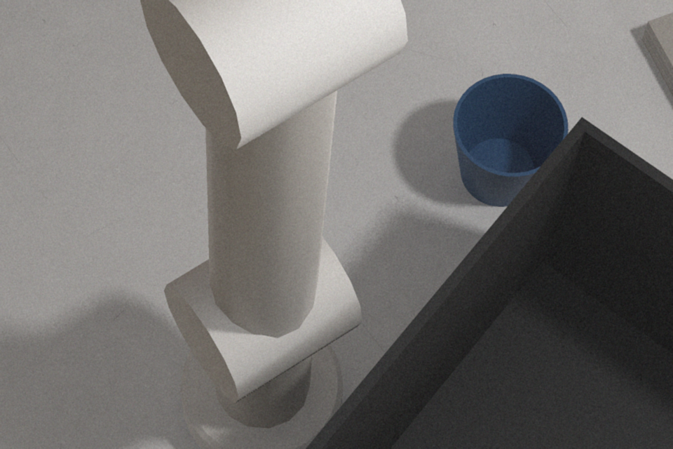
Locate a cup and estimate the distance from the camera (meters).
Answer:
[505, 135], 1.595 meters

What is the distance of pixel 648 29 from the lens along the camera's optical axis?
5.335 feet

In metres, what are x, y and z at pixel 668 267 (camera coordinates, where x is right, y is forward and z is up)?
(0.232, 1.430, -0.030)

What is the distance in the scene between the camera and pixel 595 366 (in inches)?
60.03

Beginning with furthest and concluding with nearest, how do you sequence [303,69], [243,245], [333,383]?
[333,383]
[243,245]
[303,69]

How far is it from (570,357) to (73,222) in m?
0.390

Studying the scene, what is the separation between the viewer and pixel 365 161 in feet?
5.223

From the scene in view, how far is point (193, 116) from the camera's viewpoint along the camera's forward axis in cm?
160.2

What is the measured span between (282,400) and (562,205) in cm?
24.5

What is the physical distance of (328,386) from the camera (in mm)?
1476

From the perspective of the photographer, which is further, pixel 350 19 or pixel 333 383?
pixel 333 383

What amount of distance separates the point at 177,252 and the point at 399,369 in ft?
0.953

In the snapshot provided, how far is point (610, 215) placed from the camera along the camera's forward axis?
142.8 centimetres

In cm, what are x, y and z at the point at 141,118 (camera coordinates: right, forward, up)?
(-15.2, 160.0, 8.3)

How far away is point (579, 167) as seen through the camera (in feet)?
4.608

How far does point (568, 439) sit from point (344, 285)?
27.6 cm

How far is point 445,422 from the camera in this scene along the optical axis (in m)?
1.502

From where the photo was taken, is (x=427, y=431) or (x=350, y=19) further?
(x=427, y=431)
